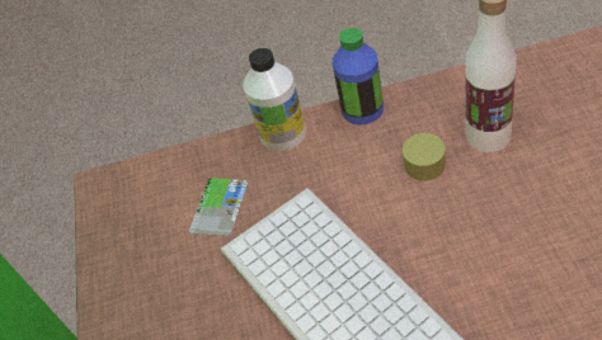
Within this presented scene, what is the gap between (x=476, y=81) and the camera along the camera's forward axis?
0.819 m

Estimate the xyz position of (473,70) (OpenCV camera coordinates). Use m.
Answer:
(0.199, -0.115, 0.811)

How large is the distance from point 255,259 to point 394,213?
17.4cm

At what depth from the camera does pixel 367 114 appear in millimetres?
960

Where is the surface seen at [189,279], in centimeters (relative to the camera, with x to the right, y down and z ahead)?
(-12.8, 12.8, 86.9)

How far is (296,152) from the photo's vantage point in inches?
37.94

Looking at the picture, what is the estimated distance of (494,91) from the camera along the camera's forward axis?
820mm

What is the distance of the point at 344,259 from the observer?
0.826 m

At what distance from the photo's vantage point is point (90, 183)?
3.259 ft

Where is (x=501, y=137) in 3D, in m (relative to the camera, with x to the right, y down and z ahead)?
(0.253, -0.041, 0.886)

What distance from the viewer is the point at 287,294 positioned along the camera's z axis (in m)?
0.811

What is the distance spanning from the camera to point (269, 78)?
34.96 inches

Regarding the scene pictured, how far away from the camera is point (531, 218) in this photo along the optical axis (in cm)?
83.3

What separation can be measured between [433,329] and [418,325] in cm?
1.7
